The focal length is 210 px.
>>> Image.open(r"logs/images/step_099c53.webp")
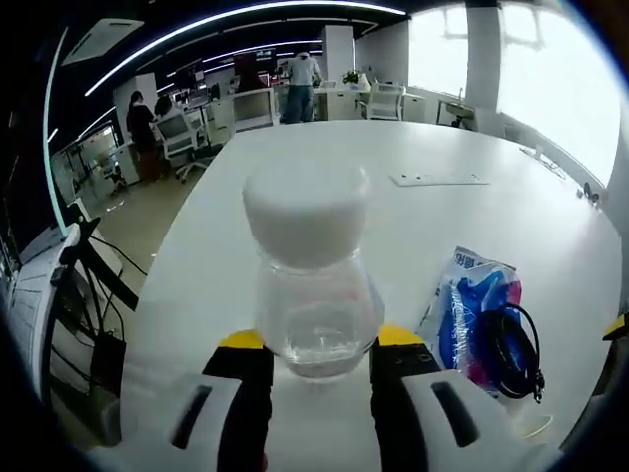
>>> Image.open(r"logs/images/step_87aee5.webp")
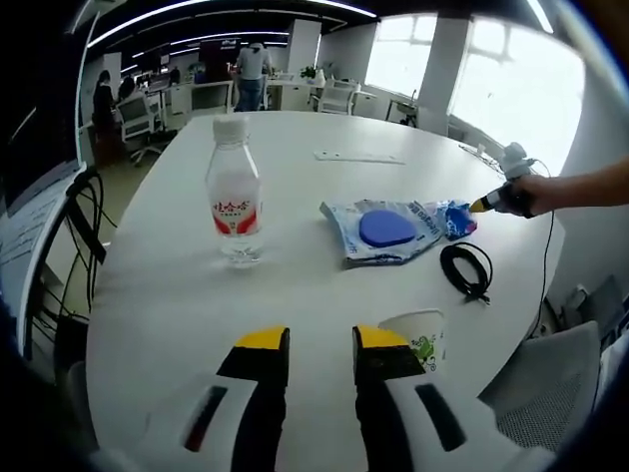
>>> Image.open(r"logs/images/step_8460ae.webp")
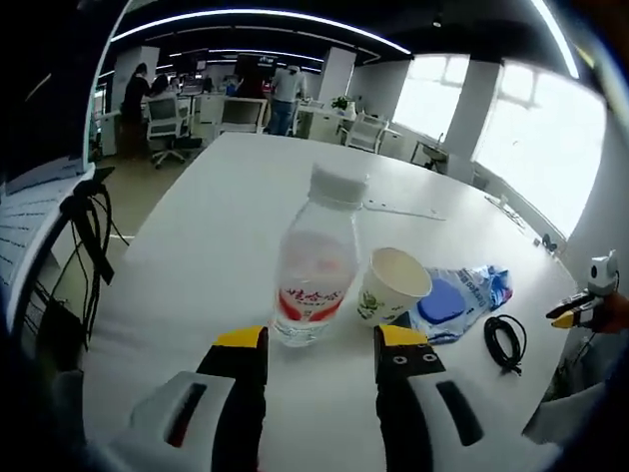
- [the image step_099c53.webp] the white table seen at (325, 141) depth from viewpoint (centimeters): 59
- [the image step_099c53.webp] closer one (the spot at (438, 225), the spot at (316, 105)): spot at (438, 225)
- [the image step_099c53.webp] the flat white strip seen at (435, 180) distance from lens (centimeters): 39
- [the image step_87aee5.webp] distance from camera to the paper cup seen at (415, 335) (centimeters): 15
